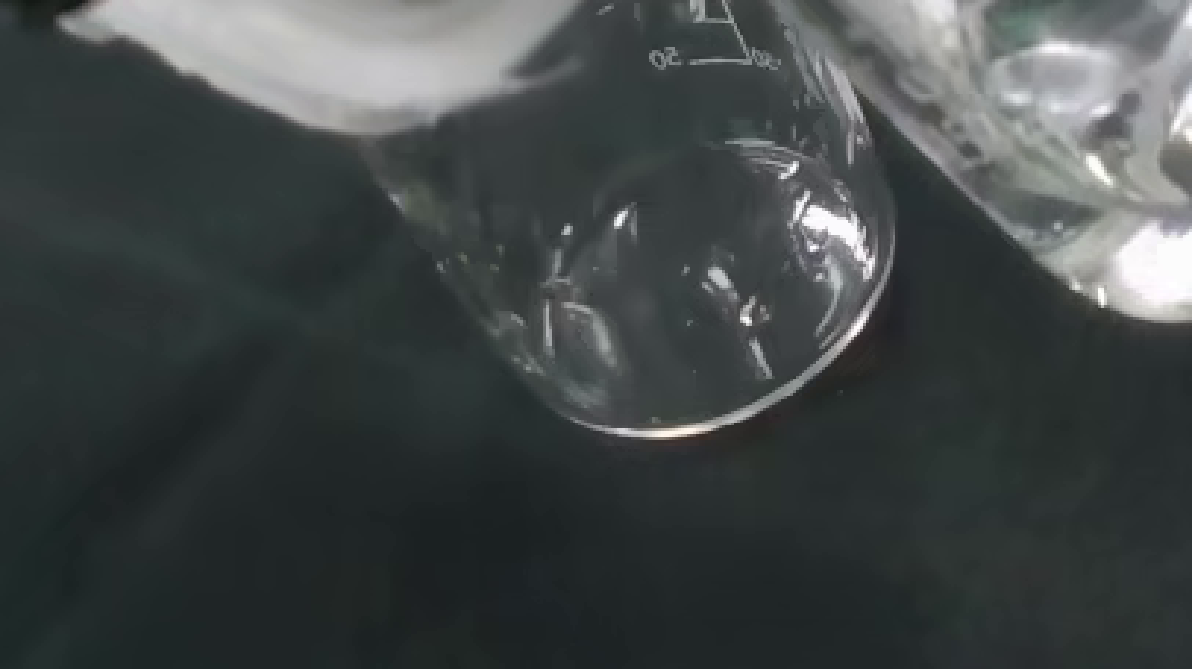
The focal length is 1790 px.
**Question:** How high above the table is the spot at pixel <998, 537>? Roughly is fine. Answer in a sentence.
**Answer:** Its height is 0 mm.

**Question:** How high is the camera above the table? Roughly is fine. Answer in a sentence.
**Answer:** The camera is at 190 mm.

